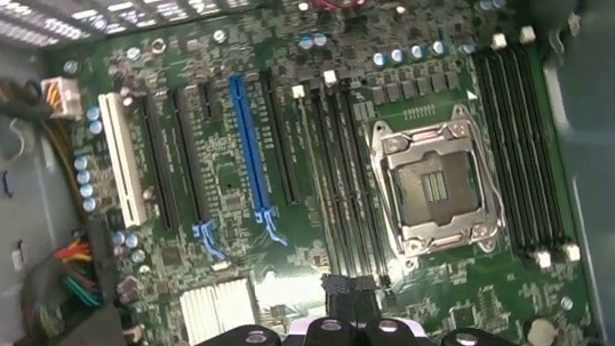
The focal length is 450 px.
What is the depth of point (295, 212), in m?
0.30
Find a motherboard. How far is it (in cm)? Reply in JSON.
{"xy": [276, 147], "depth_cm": 29.3}
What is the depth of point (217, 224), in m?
0.30
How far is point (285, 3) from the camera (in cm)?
30.5
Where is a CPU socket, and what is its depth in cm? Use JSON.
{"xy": [440, 199], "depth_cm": 30.5}
